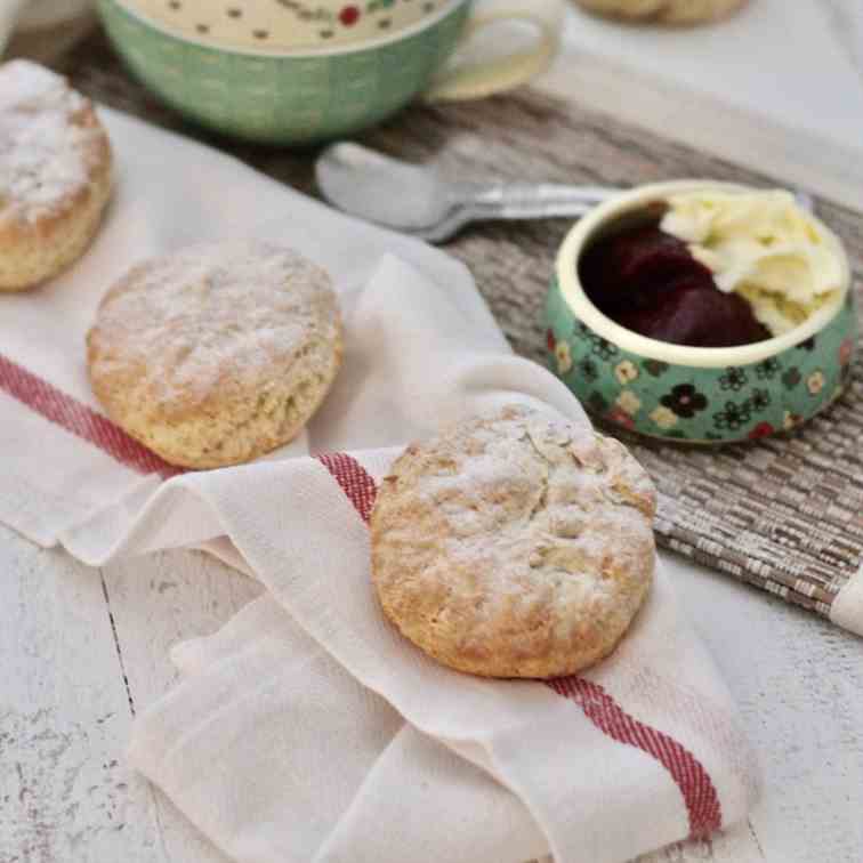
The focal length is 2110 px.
How far is the floral patterned bowl seen at (693, 372) from me, looking through this camera? Report lengths in mm. Digits only.
529

How far is the golden brown scone seen at (515, 546) from me, looking through this camera? Report lengths in mm. Digits only.
475

How far is the metal spoon seen at (436, 195) from me, looking through this camera? Report lengths in mm. Digits only.
621

How far is pixel (359, 722) from me, looking through this camera? Report lengths in mm. Digits only.
477

How far is pixel (624, 660) from me, looking through this camera? Report lengths in mm. Digits only.
478

